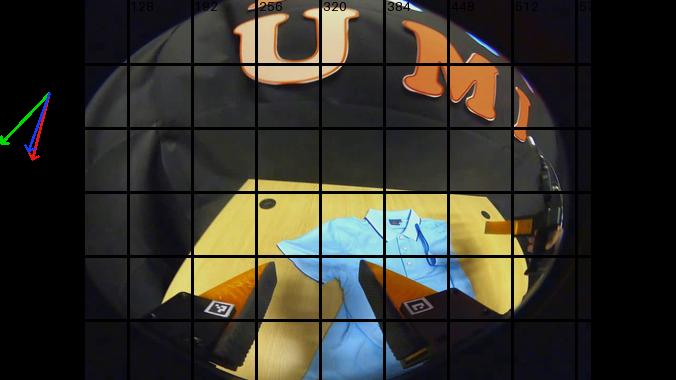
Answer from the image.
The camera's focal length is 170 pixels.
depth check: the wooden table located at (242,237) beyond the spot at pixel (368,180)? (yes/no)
No.
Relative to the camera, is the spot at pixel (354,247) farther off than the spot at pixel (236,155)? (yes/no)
No.
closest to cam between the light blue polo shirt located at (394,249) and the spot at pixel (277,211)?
The light blue polo shirt located at (394,249) sits closer.
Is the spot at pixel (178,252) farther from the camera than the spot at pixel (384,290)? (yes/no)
Yes.
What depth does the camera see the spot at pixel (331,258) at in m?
Around 0.35 m.
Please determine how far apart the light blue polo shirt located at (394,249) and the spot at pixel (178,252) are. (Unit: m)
My estimate is 0.78 m.
